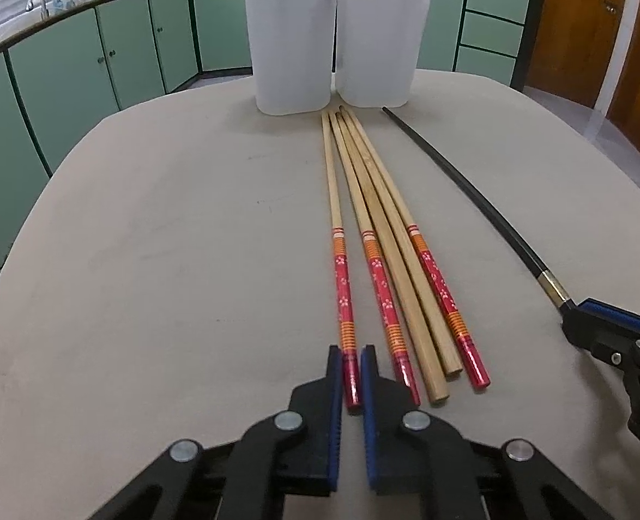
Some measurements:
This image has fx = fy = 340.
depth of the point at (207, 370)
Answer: Approx. 0.120 m
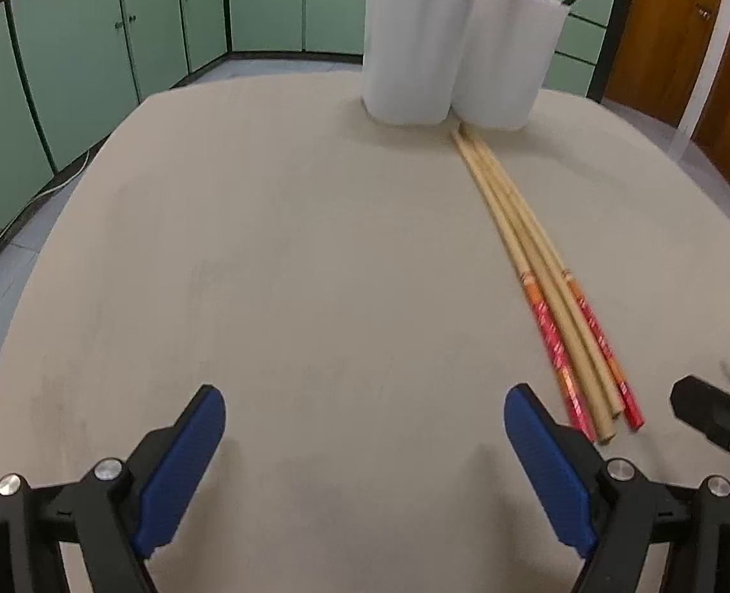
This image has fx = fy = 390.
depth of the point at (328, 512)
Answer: Approx. 0.110 m
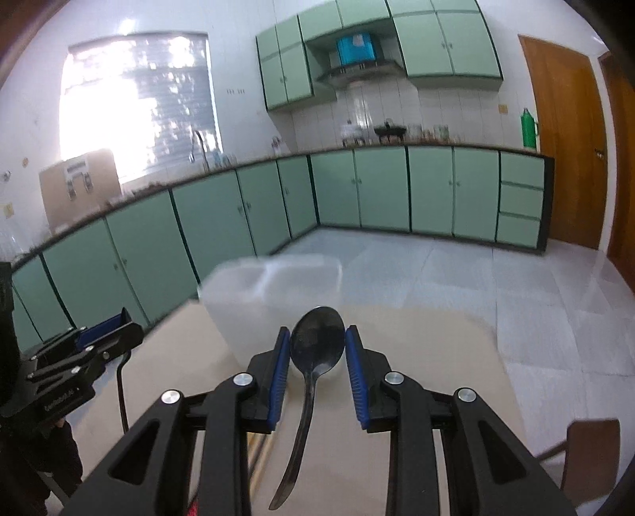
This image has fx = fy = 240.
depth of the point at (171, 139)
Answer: Approx. 1.506 m
